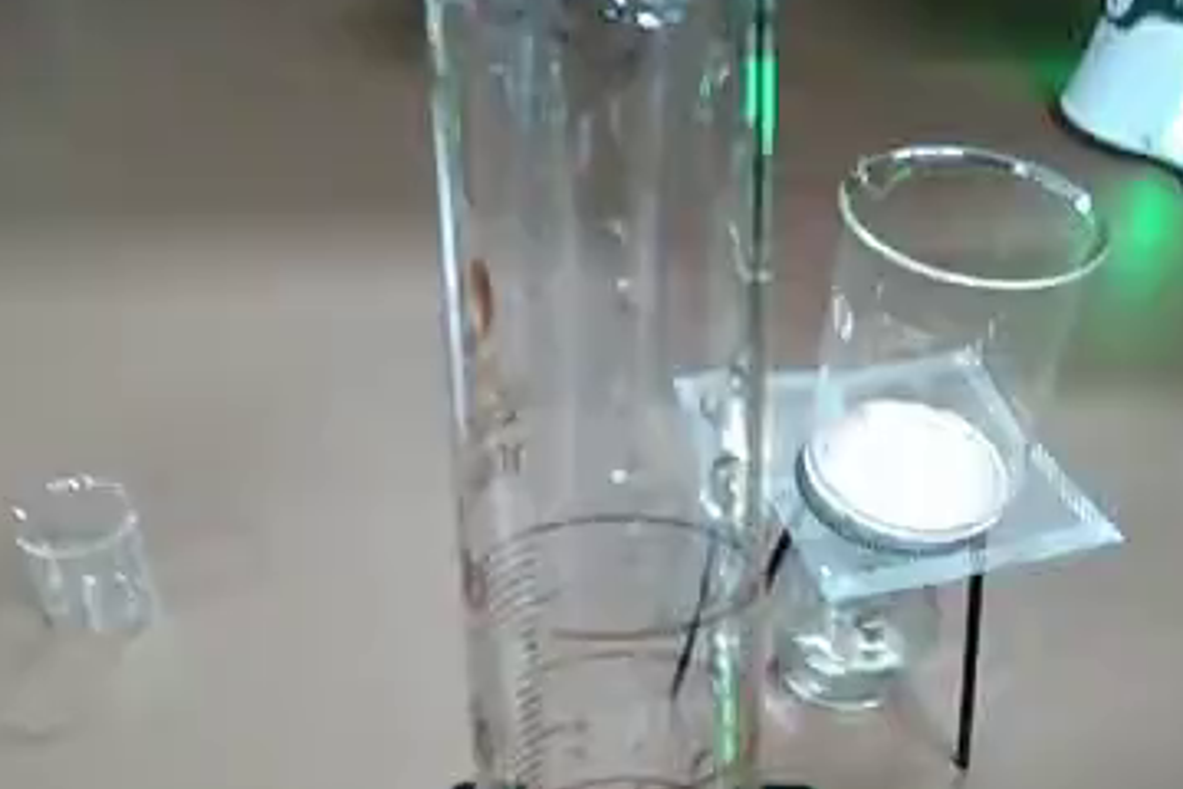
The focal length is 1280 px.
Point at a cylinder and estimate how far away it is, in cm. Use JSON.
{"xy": [603, 47], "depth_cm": 10.7}
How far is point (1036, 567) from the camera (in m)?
0.658
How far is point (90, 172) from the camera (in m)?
0.872
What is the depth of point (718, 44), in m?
0.109
